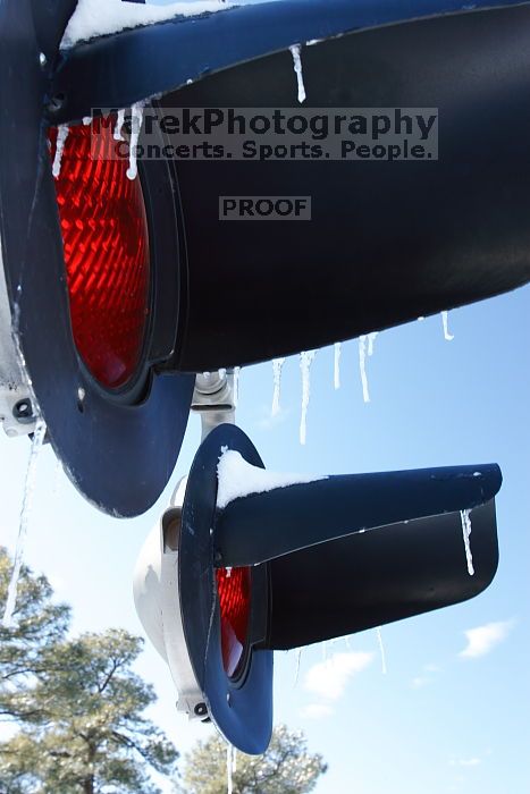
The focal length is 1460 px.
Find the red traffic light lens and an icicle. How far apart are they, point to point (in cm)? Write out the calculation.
Red traffic light lens: at (102, 252), depth ≈ 109.0 cm
Icicle: at (305, 390), depth ≈ 134.9 cm
Offset across the image ≈ 18.9 cm
Depth offset = 134.9 - 109.0 = 25.9 cm
Straight-line distance = sqrt(offset across the image^2 + depth offset^2) = sqrt(18.9^2 + 25.9^2) = 32.1 cm
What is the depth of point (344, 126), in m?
1.10
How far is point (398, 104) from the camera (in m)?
1.07
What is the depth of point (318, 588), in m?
1.50
